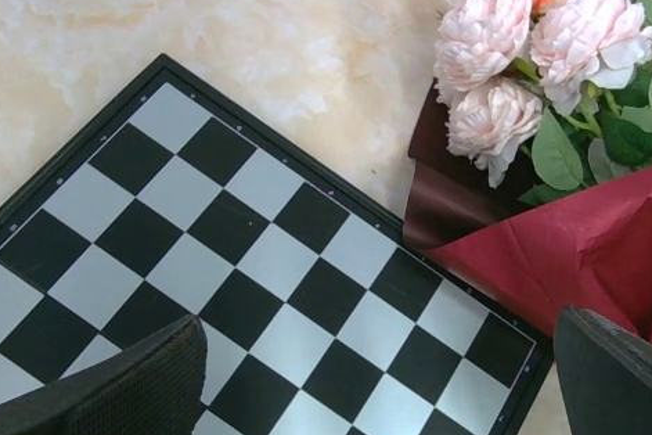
In camera coordinates, the bouquet @ (566, 207) has a depth of 31.8 centimetres.
The sideways correction needed to align the end effector with the bouquet @ (566, 207) is 9.5 centimetres right.
